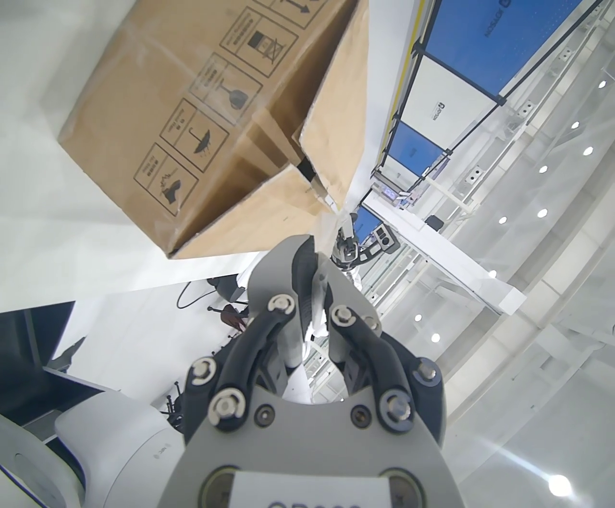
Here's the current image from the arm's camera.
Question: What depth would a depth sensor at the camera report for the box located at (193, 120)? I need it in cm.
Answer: 15.7

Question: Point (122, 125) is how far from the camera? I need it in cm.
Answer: 16.9

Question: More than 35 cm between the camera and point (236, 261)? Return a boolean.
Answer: True

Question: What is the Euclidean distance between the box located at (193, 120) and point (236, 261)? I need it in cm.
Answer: 61.5

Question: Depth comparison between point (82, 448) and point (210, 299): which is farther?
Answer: point (210, 299)

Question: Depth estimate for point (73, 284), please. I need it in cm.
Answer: 29.6

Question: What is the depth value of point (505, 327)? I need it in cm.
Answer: 404.6

